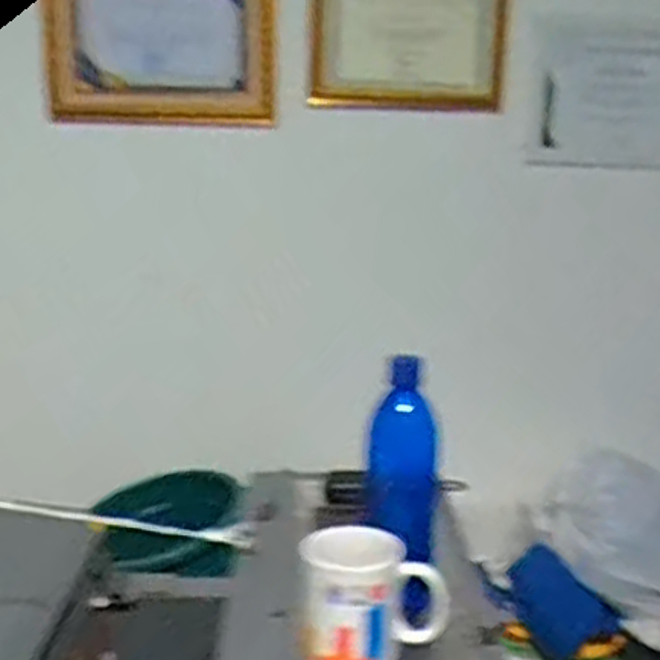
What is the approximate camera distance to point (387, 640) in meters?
0.751

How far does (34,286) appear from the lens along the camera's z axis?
1.805m

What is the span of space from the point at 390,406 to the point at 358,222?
1.103 meters

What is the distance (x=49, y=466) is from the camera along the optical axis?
1767mm

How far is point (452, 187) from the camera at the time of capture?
5.734 feet

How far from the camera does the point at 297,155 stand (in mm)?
1789

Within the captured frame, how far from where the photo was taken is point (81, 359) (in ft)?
6.121

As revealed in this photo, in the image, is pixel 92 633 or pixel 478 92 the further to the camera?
pixel 478 92

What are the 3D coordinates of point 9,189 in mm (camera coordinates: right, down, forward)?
(-570, -250, 1699)

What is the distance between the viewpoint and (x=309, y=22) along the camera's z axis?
1567mm

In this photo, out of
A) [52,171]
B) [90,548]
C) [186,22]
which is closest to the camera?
[90,548]

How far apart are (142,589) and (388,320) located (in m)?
0.956

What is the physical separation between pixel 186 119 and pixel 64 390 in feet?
1.918

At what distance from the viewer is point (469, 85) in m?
1.509

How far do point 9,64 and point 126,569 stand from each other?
2.921 ft

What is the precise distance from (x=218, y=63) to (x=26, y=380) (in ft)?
2.338

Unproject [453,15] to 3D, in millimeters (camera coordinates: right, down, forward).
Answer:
(194, -490, 1464)

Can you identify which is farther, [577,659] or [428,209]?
[428,209]

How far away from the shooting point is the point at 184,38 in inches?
59.82

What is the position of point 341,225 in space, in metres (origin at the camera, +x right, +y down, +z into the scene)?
(0.024, -0.213, 1.918)

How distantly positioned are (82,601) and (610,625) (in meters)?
0.918

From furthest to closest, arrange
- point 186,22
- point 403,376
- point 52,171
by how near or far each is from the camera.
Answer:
point 52,171
point 186,22
point 403,376

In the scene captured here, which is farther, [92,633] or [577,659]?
[577,659]
